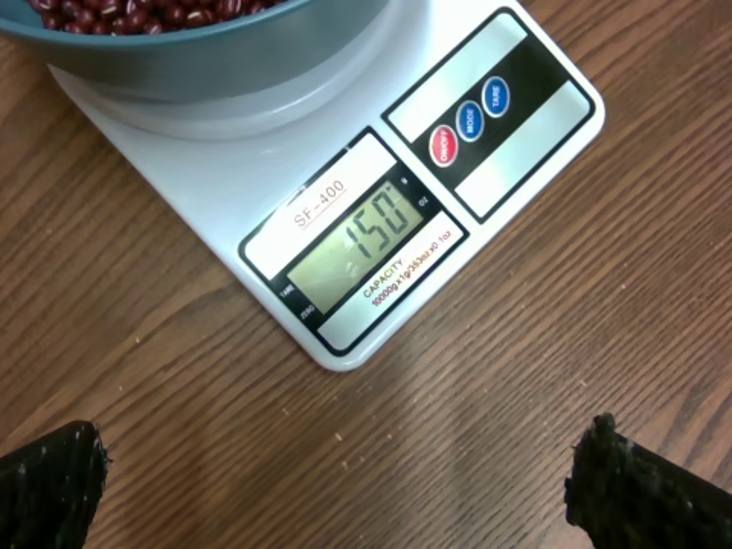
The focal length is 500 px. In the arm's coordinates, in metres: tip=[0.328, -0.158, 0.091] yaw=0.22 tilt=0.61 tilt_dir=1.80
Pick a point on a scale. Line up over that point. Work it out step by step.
Scale: at (346, 177)
Going straight down, the gripper lands at: (345, 402)
Error right in the image ~ 0.000 m
Error up in the image ~ 0.081 m
Image right, in the arm's axes = (cos(yaw), sin(yaw)) = (cos(0.22), sin(0.22)) = (0.976, 0.218)
Image up, in the arm's axes = (-sin(yaw), cos(yaw)) = (-0.218, 0.976)
Move = error right * image right + error up * image up = 0.000 * (0.976, 0.218) + 0.081 * (-0.218, 0.976) = (-0.018, 0.079) m
New position = tip + move = (0.328, -0.158) + (-0.018, 0.079) = (0.310, -0.079) m
Length of the move = sqrt((-0.018)**2 + 0.079**2) = 0.081 m
Already lined up (within 0.02 m)? 0.081 >= 0.02, so no
